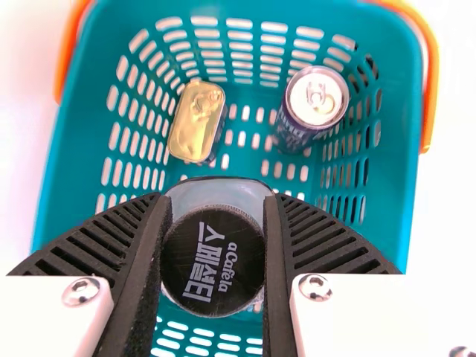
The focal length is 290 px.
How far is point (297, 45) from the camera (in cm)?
29.2
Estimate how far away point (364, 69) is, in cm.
26.6
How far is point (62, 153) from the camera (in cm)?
21.0
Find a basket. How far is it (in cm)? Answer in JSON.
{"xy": [139, 50], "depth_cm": 28.1}
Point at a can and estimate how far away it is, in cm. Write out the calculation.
Location: (314, 103)
Edges: (282, 101), (339, 120)
Size in pixels = √((339 - 282)² + (120 - 101)²) = 60 px
True size ≈ 5.1 cm
Distance = focal length · true size / size in pixels = 290 · 5.1 / 60 = 24.6 cm
